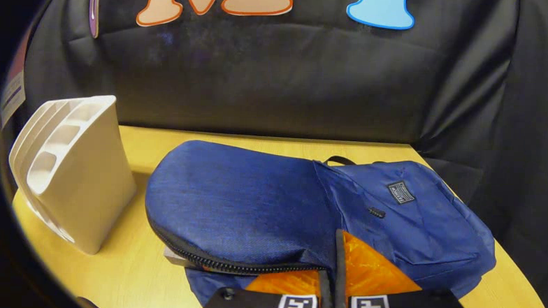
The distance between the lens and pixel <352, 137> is 59.6 cm.
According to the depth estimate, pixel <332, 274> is 9.2 cm from the camera.
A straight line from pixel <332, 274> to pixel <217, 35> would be 55.3 cm long.
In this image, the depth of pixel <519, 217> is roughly 38.9 cm.
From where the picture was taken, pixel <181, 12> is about 41.2 cm away.
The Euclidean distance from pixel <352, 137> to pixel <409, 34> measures 36.1 cm.
